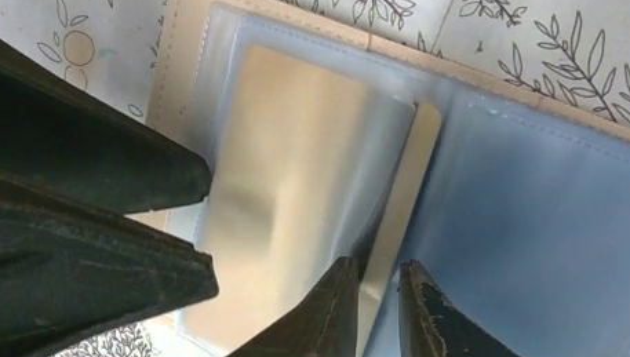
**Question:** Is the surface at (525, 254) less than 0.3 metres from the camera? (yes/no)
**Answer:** yes

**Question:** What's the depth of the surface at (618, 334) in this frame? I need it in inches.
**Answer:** 5 inches

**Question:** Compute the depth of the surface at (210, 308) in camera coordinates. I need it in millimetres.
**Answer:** 177 millimetres

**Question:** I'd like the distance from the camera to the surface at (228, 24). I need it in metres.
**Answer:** 0.17 metres

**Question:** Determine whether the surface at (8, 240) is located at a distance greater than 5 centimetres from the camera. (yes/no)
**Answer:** yes

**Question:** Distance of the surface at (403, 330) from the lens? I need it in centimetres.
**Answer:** 13 centimetres

